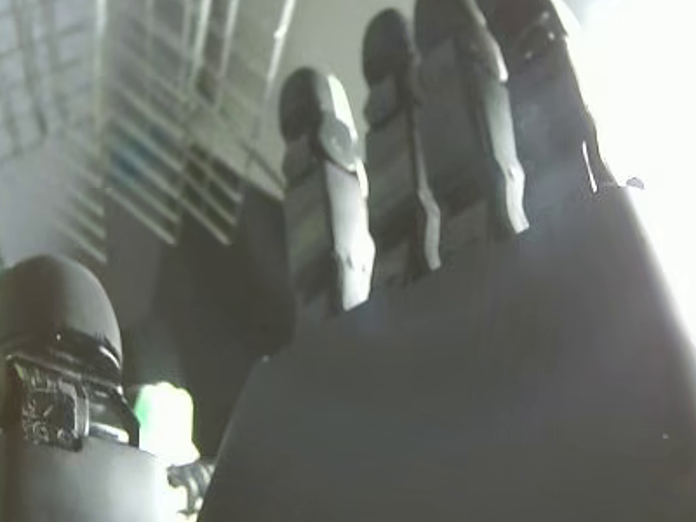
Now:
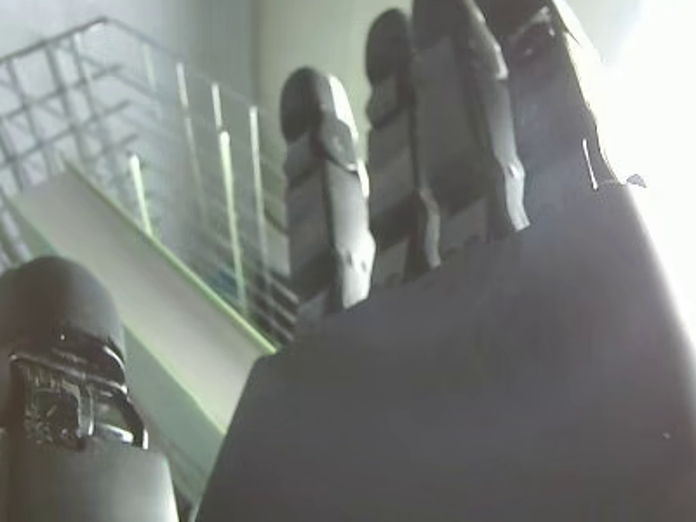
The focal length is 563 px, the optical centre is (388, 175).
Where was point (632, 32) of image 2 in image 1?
out of view
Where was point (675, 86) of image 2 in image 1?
[669, 20]
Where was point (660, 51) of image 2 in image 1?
out of view
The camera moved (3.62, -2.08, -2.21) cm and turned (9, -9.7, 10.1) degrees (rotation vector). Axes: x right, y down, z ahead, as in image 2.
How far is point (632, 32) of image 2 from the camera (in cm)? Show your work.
Same point in image 1: out of view, so can't triangulate
Estimated depth ≈ 33.7 cm
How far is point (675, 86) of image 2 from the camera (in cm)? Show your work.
Same point in image 1: (669, 20)
Lens distortion: small
Corrected for the turn = (669, 20) rotated by (-9, 9.7, -10.1) degrees = (758, 43)
Parallax in x = 758 − 675 = 83 px
Pixels from centre = 758 − 388 = 370 px
Depth = (focal length × move right − pixels from centre × move ahead) / parallax = (563 × 3.62 − 370 × (-2.21)) / 83 = (2038.06 − (-817.7)) / 83 = 2855.76 / 83 = 34.4 cm
